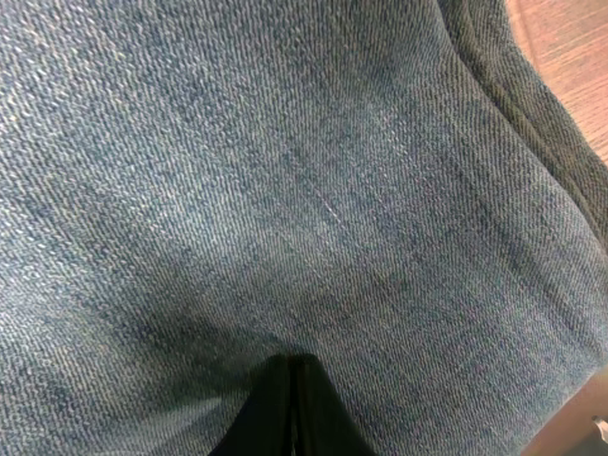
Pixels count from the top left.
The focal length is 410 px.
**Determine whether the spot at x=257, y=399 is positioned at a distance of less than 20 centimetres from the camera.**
Yes.

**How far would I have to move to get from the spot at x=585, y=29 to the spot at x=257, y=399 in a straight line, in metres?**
0.241 metres.

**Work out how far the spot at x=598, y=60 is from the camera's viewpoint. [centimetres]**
21.4 centimetres.

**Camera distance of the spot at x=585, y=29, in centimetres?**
20.7 centimetres.

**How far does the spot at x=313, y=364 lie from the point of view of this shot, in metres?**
0.085 metres.

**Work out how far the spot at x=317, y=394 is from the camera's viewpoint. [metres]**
0.073 metres.

